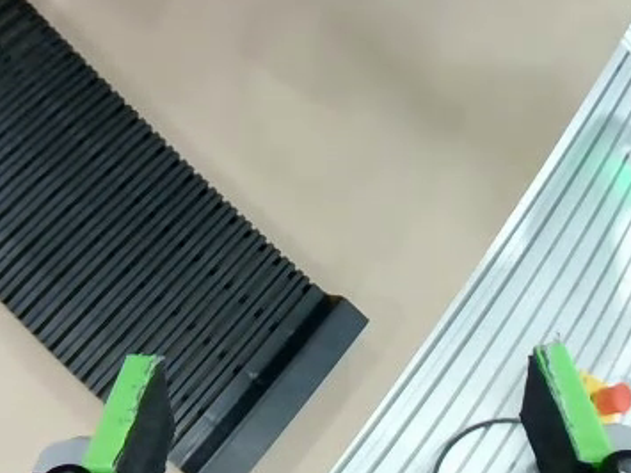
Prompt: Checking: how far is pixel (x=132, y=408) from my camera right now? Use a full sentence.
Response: Relative to the camera, pixel (x=132, y=408) sits at a depth of 119 mm.

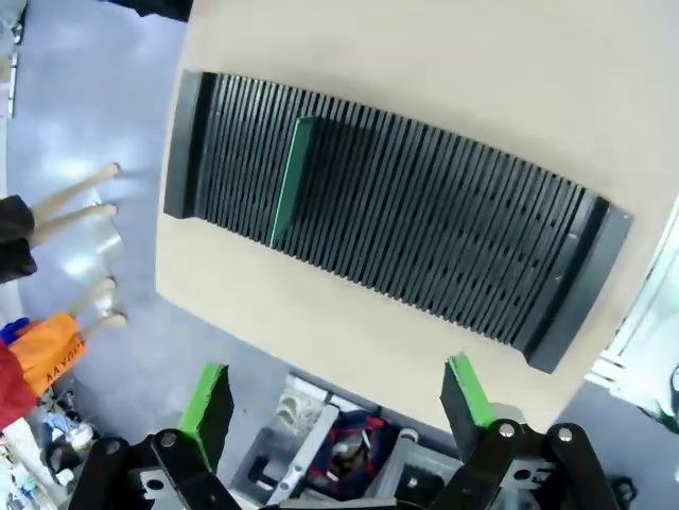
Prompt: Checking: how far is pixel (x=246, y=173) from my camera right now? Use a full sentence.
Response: Relative to the camera, pixel (x=246, y=173) sits at a depth of 416 mm.

